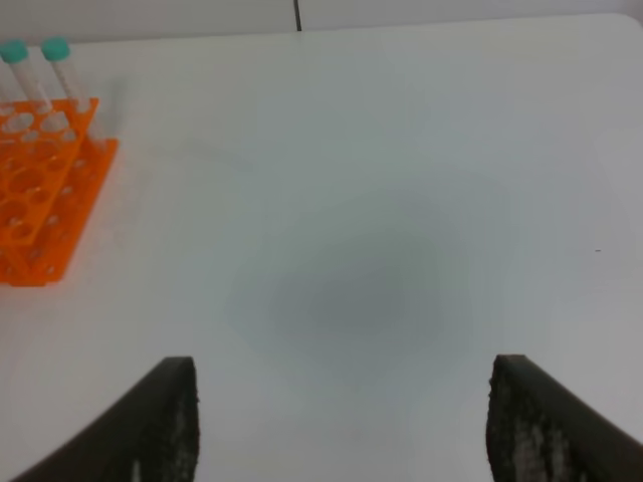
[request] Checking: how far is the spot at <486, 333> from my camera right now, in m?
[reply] approx. 0.423 m
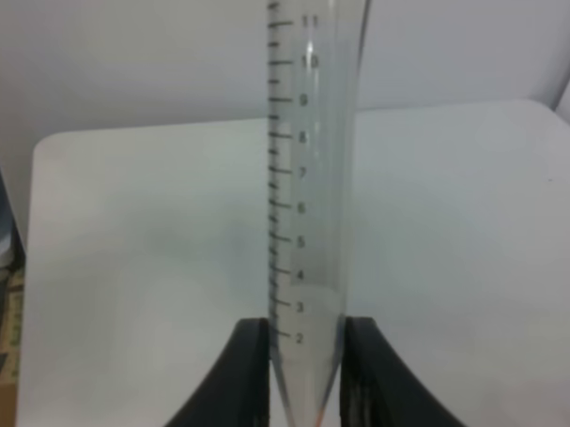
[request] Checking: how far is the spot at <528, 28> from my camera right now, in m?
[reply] approx. 0.628 m
